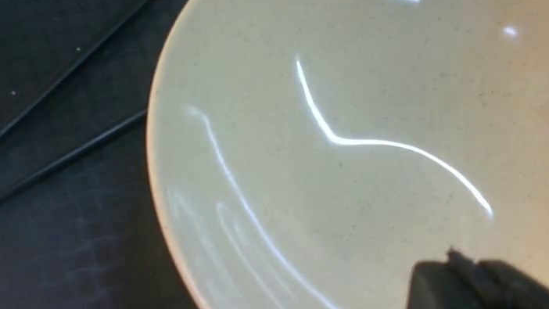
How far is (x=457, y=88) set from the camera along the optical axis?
0.326 metres

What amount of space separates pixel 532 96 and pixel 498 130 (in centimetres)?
2.0

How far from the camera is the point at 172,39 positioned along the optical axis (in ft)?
0.790

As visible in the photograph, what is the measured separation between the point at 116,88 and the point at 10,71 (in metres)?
0.049

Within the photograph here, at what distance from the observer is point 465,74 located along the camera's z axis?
12.74 inches

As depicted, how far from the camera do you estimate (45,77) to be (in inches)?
12.53

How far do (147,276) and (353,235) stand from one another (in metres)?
0.089

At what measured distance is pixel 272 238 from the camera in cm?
29.2

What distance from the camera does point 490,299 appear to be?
0.343 ft

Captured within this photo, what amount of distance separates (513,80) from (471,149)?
35mm

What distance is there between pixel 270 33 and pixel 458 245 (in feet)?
0.399

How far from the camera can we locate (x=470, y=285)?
104 millimetres

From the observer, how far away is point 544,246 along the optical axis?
31.1cm

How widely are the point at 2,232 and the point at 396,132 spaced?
0.583ft

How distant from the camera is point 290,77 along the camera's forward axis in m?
0.304

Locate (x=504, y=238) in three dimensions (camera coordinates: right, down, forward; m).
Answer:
(0.097, 0.036, 0.317)

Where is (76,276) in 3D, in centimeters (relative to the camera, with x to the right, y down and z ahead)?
(-8.0, 4.9, 28.1)

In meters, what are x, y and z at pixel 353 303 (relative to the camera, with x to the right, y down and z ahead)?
(0.031, 0.060, 0.291)
